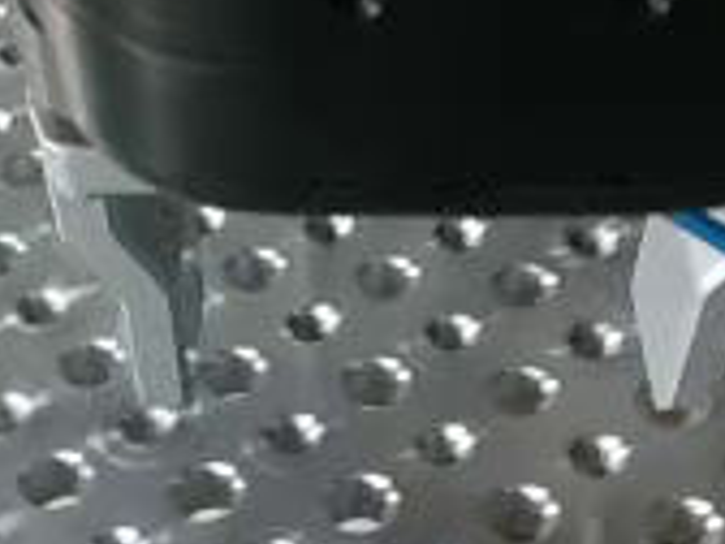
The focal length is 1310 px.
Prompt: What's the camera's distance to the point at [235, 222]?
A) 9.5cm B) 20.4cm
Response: B

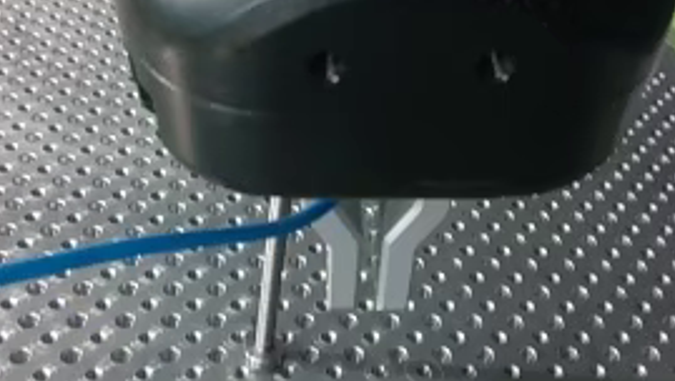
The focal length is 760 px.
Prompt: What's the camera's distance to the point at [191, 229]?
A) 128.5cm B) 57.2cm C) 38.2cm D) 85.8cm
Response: C

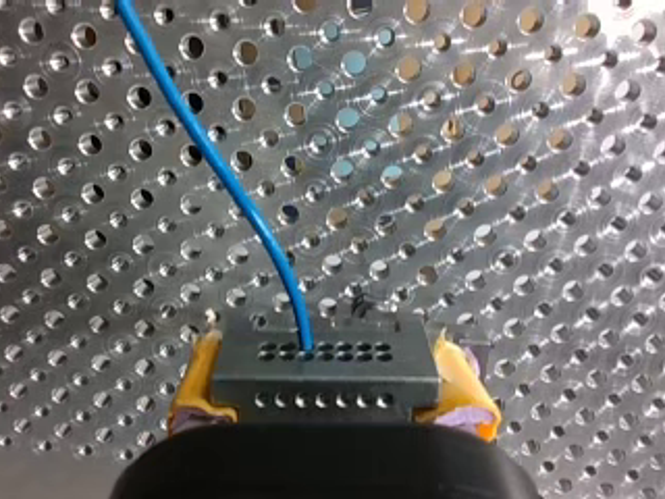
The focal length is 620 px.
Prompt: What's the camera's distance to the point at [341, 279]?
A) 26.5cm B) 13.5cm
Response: A

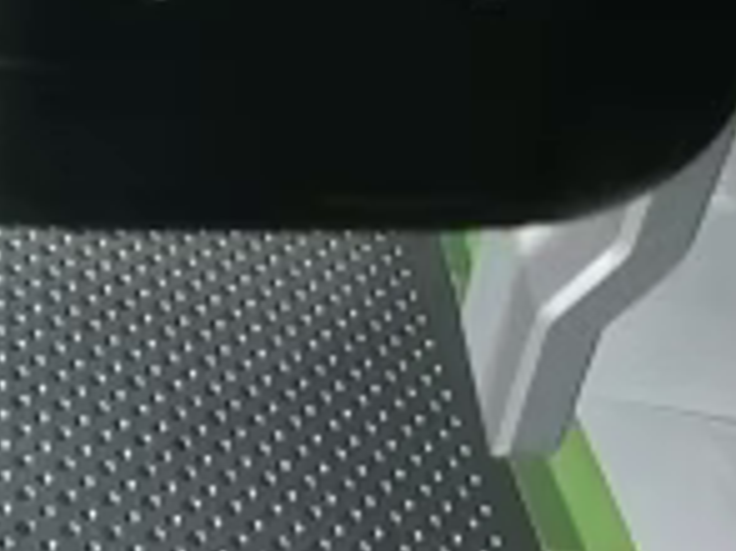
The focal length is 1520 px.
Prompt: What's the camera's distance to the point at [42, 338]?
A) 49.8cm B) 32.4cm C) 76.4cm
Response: C

